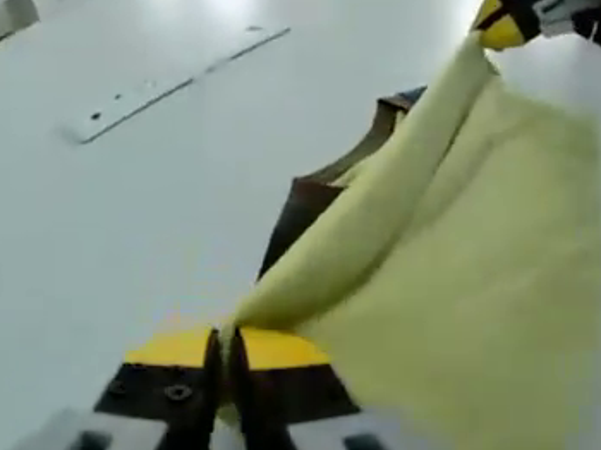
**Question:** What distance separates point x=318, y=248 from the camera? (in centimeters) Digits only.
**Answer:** 16.3

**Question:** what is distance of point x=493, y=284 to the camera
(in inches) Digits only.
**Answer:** 7.3

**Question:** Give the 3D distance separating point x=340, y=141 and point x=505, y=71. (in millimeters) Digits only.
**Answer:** 256

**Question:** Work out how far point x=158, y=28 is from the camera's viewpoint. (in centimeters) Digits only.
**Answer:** 43.1

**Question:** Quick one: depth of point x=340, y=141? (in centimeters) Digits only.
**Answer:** 26.2

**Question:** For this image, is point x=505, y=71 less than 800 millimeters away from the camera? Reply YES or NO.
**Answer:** YES

